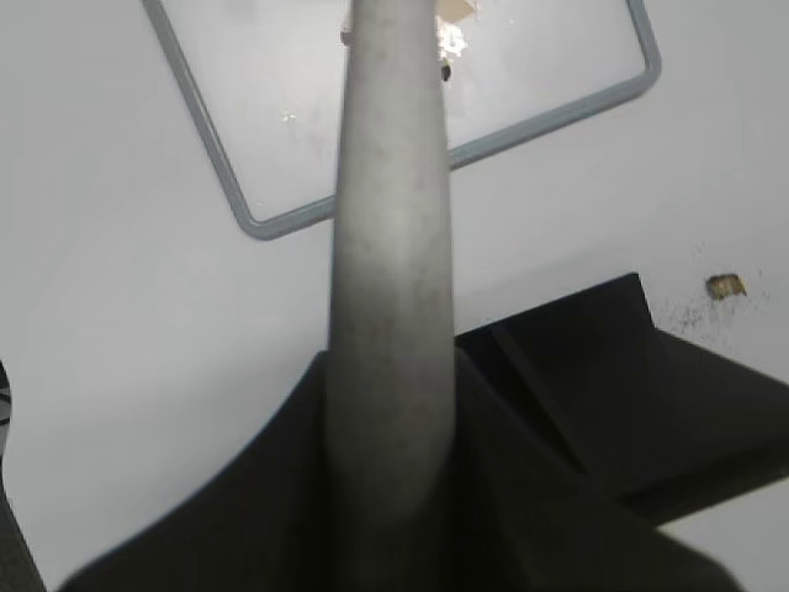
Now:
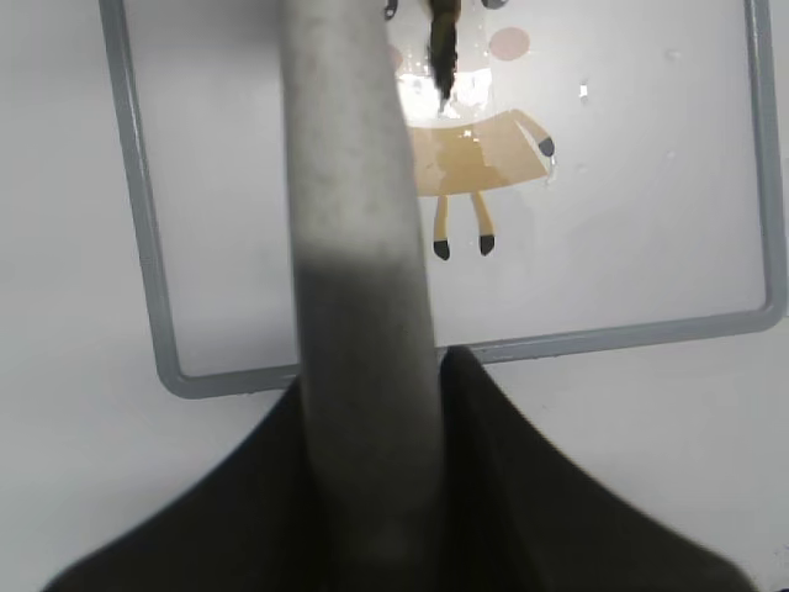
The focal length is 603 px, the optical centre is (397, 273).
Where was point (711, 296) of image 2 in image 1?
[608, 72]
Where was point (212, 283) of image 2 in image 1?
[259, 148]
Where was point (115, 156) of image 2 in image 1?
[166, 73]
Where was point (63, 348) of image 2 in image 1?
[162, 225]
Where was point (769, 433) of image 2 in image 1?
[672, 163]
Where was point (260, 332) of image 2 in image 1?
[302, 176]
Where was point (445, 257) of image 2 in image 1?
hidden
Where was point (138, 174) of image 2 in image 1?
[187, 81]
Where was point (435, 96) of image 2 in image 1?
out of view
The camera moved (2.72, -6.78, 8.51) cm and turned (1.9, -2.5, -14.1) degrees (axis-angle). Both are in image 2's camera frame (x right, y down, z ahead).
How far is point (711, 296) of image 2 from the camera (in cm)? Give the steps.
Match in image 1: (608, 72)
Lens distortion: small
With the camera's turn undone = (608, 72) rotated by (-1.9, 2.5, 14.1) degrees = (677, 151)
Disparity in y = 151 - 296 = -145 px
Pixels from centre = 151 - 273 = -122 px
Depth = (focal length * move down - pixels from centre * move ahead) / disparity = (603 * (-6.78) - (-122) * 8.51) / (-145) = (-4088.34 - (-1038.22)) / (-145) = -3050.12 / (-145) = 21.0 cm
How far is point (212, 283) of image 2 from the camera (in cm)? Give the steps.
Match in image 1: (259, 148)
Lens distortion: small
With the camera's turn undone = (259, 148) rotated by (-1.9, 2.5, 14.1) degrees = (319, 143)
Disparity in y = 143 - 283 = -140 px
Pixels from centre = 143 - 273 = -130 px
Depth = (focal length * move down - pixels from centre * move ahead) / disparity = (603 * (-6.78) - (-130) * 8.51) / (-140) = (-4088.34 - (-1106.3)) / (-140) = -2982.04 / (-140) = 21.3 cm
